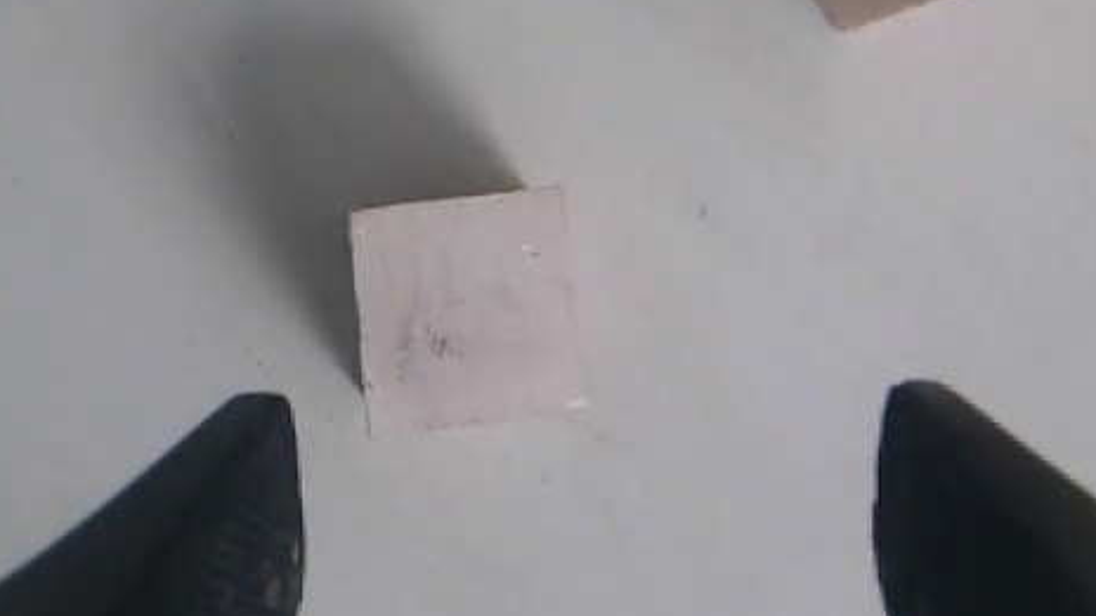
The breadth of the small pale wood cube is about 3.8 centimetres.
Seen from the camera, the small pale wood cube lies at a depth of 20.4 centimetres.
